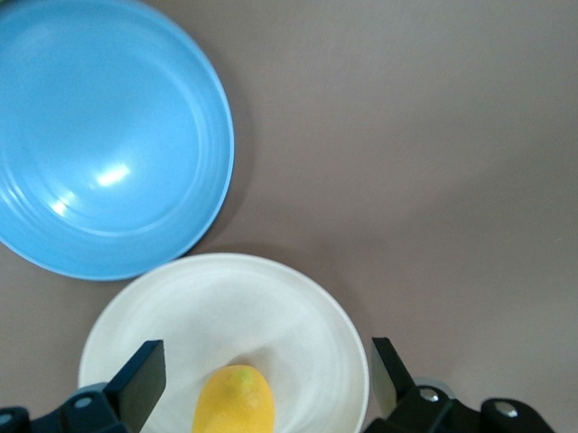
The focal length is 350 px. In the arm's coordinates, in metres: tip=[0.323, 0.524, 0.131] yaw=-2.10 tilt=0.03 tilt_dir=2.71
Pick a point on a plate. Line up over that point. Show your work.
Plate: pixel (299, 315)
Spot straight below the gripper: (275, 273)
Error right in the picture ≈ 0.019 m
Error up in the picture ≈ -0.034 m
Picture right, in the arm's axes = (cos(yaw), sin(yaw)) = (cos(-2.10), sin(-2.10)) = (-0.505, -0.863)
Picture up, in the arm's axes = (-sin(yaw), cos(yaw)) = (0.863, -0.505)
Move = error right · picture right + error up · picture up = 0.019 · (-0.505, -0.863) + (-0.034) · (0.863, -0.505) = (-0.039, 0.001) m
Target = tip + move = (0.323, 0.524) + (-0.039, 0.001) = (0.284, 0.525) m
Length of the move = √((-0.039)² + 0.001²) = 0.039 m
Lined up to begin with (within 0.02 m)? 0.039 ≥ 0.02, so no
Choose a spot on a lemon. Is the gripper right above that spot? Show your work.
Lemon: pixel (236, 401)
Spot straight below the gripper: (275, 273)
Error right in the picture ≈ -0.027 m
Error up in the picture ≈ -0.080 m
Picture right, in the arm's axes = (cos(yaw), sin(yaw)) = (cos(-2.10), sin(-2.10)) = (-0.505, -0.863)
Picture up, in the arm's axes = (-sin(yaw), cos(yaw)) = (0.863, -0.505)
Move = error right · picture right + error up · picture up = -0.027 · (-0.505, -0.863) + (-0.080) · (0.863, -0.505) = (-0.055, 0.064) m
Target = tip + move = (0.323, 0.524) + (-0.055, 0.064) = (0.268, 0.588) m
Length of the move = √((-0.055)² + 0.064²) = 0.084 m
Lined up (within 0.02 m)? 0.084 ≥ 0.02, so no
